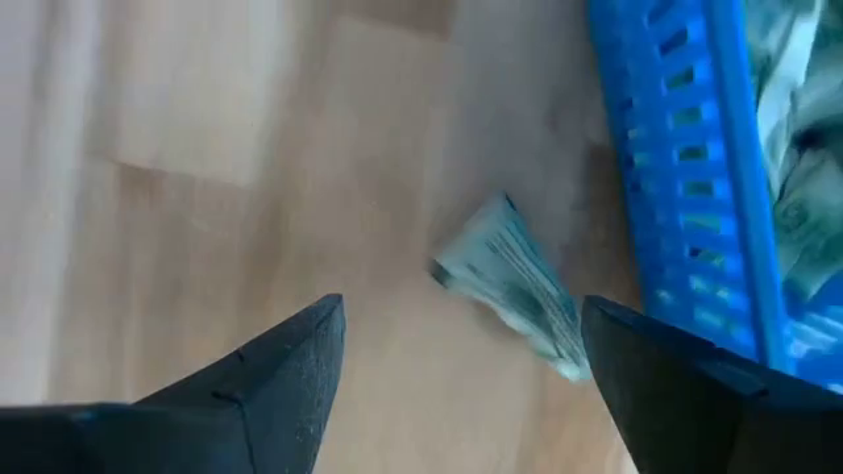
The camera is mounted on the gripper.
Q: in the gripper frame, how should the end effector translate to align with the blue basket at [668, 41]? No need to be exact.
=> right 36 mm and up 63 mm
